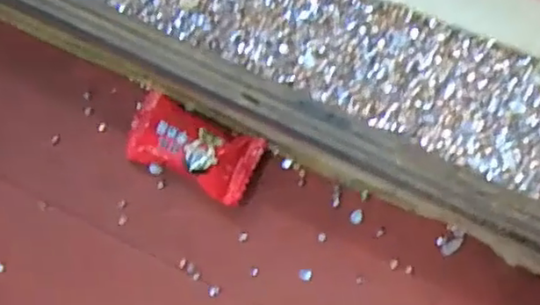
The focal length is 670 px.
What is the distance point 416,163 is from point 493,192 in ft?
0.077

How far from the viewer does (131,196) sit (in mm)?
246

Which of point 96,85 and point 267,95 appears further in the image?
point 96,85

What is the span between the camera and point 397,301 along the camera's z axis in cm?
23.4

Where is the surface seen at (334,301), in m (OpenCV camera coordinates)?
(0.023, 0.053, 0.238)

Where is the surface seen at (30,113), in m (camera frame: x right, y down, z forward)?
(-0.091, -0.015, 0.255)

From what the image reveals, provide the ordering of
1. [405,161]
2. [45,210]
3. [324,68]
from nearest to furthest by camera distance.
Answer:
[405,161], [324,68], [45,210]

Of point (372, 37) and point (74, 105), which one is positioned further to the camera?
point (74, 105)

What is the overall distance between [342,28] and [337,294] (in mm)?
94

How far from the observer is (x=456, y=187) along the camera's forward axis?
19.5 centimetres

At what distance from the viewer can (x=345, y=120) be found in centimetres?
20.2

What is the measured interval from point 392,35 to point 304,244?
8.0 centimetres

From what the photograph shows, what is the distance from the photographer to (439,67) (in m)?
0.225

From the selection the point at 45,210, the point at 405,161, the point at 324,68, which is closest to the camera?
the point at 405,161

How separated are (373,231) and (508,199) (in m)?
0.058

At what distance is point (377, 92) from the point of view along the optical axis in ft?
0.723

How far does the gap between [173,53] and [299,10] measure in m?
0.051

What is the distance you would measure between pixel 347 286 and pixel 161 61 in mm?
103

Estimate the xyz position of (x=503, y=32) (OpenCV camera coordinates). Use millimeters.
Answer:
(80, -41, 228)

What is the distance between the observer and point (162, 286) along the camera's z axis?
0.242m

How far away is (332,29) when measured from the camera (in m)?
0.230

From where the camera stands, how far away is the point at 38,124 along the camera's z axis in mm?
254

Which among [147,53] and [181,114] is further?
[181,114]
